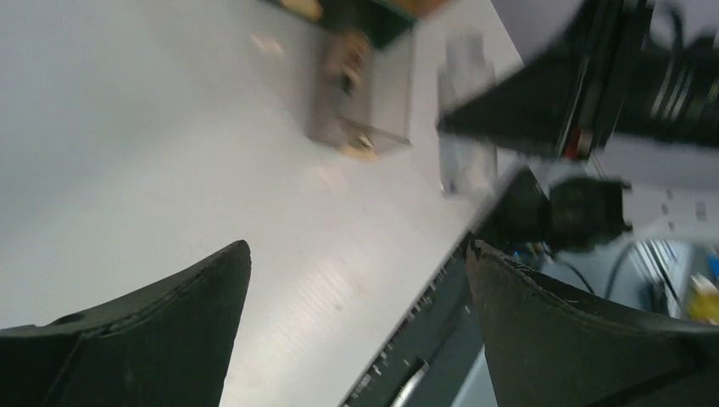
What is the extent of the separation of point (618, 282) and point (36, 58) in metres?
0.875

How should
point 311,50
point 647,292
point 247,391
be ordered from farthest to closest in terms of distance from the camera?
point 647,292 > point 311,50 > point 247,391

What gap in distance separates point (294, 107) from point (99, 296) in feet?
0.763

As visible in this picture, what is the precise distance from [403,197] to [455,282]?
12.8 cm

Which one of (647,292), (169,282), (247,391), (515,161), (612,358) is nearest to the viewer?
(612,358)

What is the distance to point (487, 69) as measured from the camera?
25.8 centimetres

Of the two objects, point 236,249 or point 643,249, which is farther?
point 643,249

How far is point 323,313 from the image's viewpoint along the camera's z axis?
0.358 m

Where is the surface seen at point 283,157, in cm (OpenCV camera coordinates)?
(-7.6, -4.7, 35.6)

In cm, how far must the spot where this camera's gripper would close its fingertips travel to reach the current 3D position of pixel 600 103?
16.8

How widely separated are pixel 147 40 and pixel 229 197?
14.7 cm

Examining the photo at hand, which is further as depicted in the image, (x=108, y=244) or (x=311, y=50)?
(x=311, y=50)

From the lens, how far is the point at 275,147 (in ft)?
1.159

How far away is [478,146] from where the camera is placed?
254mm

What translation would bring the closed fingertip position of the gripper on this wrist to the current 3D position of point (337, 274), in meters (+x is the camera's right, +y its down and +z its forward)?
(-0.022, 0.053, 0.223)

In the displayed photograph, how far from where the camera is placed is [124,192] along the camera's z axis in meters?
0.279

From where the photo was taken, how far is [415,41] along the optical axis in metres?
0.480

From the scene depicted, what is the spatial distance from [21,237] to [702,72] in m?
0.433

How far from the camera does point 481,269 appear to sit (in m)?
0.129

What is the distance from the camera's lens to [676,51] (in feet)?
0.683

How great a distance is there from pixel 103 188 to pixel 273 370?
0.673 feet

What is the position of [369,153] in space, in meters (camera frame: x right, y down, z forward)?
(0.008, -0.051, 0.366)

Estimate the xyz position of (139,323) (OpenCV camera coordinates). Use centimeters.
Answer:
(-4.6, 2.4, 7.4)

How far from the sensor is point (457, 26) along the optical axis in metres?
0.532

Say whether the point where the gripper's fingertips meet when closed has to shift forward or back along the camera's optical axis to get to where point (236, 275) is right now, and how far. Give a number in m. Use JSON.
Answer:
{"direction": "back", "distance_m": 0.018}

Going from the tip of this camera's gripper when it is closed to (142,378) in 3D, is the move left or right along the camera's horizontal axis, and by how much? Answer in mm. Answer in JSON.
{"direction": "left", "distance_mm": 44}

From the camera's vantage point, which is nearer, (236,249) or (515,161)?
(236,249)
